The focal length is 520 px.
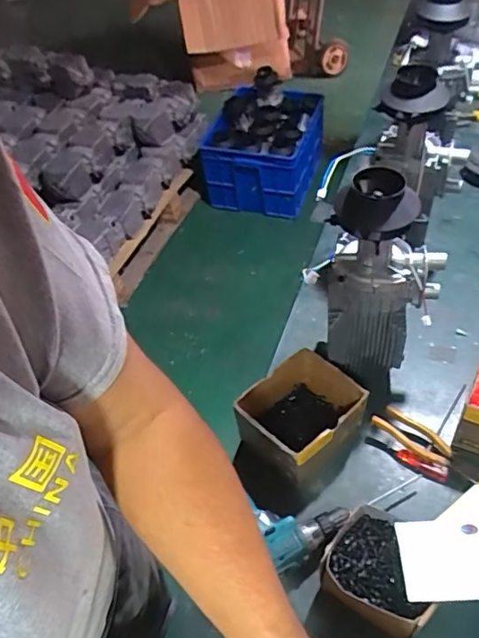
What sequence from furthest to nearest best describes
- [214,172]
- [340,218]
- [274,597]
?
[214,172]
[340,218]
[274,597]

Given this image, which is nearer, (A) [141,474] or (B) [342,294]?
(A) [141,474]

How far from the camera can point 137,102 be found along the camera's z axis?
8.563 feet

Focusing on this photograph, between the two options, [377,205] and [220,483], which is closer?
[220,483]

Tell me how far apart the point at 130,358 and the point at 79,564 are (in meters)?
0.134

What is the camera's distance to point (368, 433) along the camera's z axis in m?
0.795

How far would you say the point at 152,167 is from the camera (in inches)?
94.63

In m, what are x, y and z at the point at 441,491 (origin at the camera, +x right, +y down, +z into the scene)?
(0.299, 0.256, 0.716)

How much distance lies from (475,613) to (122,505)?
498mm

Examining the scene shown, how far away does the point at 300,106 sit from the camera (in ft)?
8.628

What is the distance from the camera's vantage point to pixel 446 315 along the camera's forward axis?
0.979m

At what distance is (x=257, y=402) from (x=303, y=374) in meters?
0.089

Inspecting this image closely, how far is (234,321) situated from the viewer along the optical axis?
7.020 feet

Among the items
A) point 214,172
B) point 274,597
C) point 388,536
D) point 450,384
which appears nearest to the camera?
point 274,597

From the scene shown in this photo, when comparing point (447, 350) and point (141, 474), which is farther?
point (447, 350)

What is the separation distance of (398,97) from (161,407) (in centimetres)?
74.1

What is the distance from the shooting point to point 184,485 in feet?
1.188

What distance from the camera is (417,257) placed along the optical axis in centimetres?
74.6

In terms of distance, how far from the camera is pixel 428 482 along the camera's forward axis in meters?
0.725

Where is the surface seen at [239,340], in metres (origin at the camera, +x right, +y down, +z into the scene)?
(0.006, 0.097, 2.078)

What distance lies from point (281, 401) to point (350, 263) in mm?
241

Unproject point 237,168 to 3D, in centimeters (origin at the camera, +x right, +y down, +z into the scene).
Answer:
(0.7, -61.4, 239.4)

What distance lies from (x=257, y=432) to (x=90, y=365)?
451 millimetres
